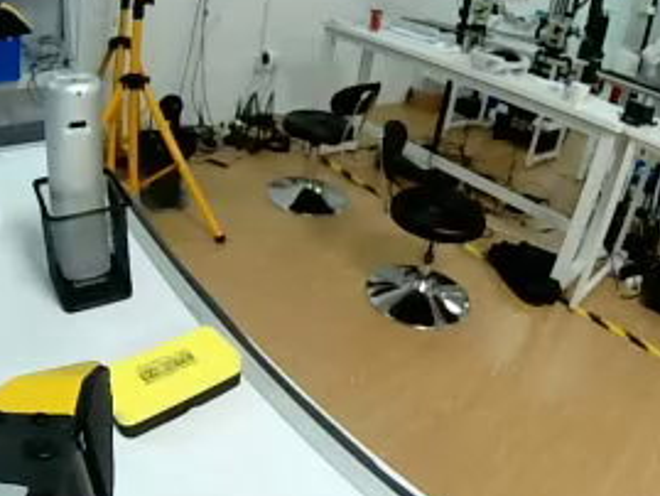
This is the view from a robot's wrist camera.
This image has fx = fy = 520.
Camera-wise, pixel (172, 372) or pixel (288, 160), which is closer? pixel (172, 372)
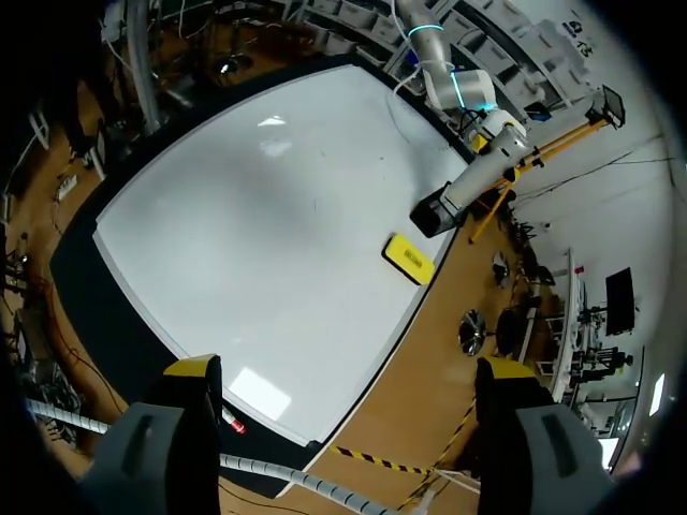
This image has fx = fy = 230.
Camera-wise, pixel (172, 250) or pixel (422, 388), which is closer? pixel (172, 250)
